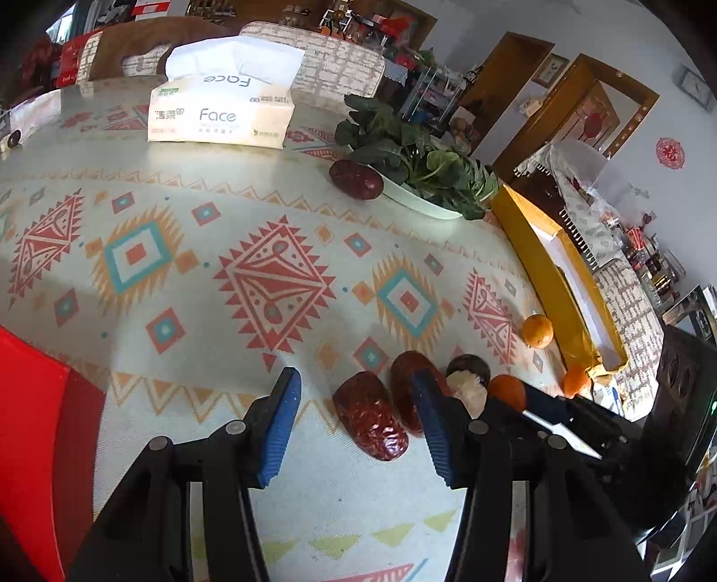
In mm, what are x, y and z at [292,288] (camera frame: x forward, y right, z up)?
(160, -39, 8)

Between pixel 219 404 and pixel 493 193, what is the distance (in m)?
0.351

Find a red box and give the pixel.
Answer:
(32, 430)

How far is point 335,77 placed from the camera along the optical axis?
1.817ft

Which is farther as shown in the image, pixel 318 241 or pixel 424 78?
pixel 424 78

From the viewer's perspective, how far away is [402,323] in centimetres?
18.1

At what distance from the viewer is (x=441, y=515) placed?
0.116 meters

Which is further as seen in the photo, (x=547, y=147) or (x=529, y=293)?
(x=547, y=147)

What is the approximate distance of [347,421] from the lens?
117mm

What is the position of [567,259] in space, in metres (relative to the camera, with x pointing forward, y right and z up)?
(0.445, 0.434, 0.087)

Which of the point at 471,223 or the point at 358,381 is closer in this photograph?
the point at 358,381

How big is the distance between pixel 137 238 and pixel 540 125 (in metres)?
2.973

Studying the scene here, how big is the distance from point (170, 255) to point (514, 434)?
0.724ft

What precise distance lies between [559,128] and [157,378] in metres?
3.164

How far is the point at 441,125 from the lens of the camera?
2.974 metres

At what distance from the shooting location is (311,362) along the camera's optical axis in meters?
0.140

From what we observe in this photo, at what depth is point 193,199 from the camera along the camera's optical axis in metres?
0.164

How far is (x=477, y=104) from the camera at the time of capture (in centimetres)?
268.3
